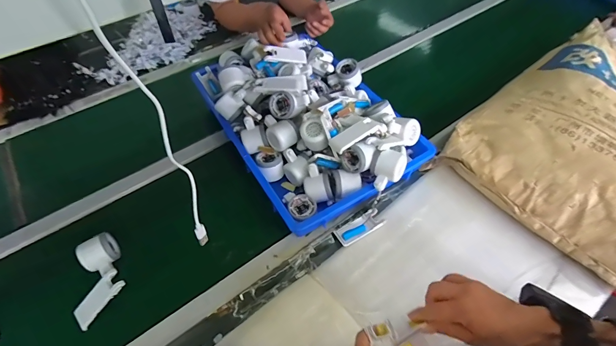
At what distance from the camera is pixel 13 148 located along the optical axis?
30.81 inches

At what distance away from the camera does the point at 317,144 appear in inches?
25.42

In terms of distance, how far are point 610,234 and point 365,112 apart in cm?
49.7

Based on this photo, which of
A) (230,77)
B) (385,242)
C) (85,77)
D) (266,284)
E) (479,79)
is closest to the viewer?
(266,284)

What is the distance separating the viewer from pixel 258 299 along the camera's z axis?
1.877 ft

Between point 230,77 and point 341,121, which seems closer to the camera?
point 341,121

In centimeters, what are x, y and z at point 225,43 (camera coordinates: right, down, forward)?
(-27.7, -43.6, 106.3)

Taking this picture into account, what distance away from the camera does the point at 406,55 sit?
6.925ft

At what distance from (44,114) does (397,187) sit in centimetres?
93.6

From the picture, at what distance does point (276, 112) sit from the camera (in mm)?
681

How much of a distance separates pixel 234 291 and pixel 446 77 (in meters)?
1.944

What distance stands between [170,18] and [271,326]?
1020 mm

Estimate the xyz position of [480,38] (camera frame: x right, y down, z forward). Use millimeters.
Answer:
(952, -744, 1744)

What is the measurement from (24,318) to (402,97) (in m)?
2.220

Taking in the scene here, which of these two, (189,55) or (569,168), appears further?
(189,55)

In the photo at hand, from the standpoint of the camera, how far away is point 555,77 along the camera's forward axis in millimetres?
735

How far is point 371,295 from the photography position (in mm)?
607

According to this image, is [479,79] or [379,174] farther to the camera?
[479,79]

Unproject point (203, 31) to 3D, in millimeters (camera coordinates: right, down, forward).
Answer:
(-354, -479, 1068)

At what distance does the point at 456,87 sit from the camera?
78.68 inches

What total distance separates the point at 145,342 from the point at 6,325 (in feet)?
0.791

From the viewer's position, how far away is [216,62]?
33.72 inches

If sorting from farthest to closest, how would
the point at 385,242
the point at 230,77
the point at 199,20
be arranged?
1. the point at 199,20
2. the point at 230,77
3. the point at 385,242
